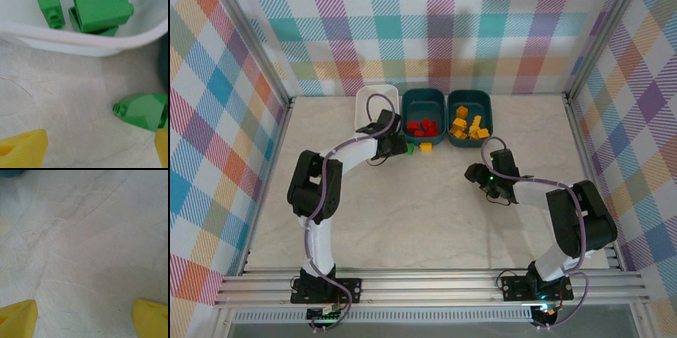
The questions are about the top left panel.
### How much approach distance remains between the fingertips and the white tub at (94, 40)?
6 millimeters

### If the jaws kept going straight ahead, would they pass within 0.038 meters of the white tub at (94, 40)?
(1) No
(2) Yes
(1) No

